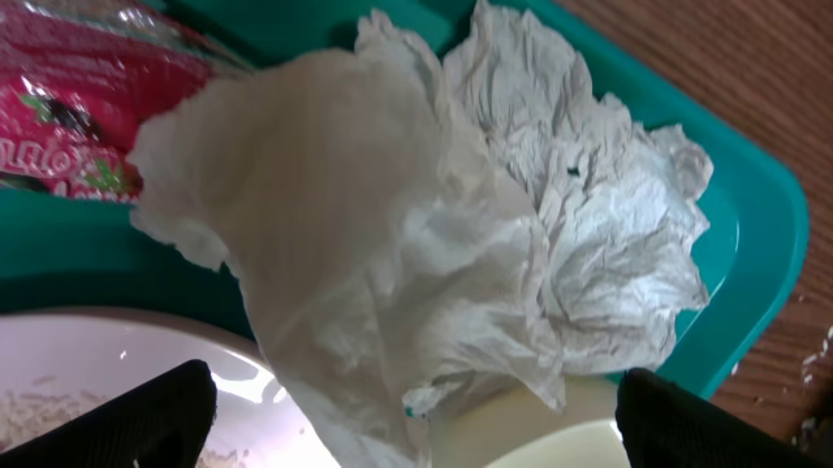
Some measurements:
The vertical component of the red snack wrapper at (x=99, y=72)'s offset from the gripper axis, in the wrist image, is 6.4 cm up.
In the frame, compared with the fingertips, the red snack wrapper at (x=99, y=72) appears higher.
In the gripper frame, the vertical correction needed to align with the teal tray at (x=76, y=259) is 1.1 cm up.
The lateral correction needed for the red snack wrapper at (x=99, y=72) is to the left.
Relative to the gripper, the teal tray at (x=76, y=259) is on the left.
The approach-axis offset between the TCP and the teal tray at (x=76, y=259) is 3.8 cm.
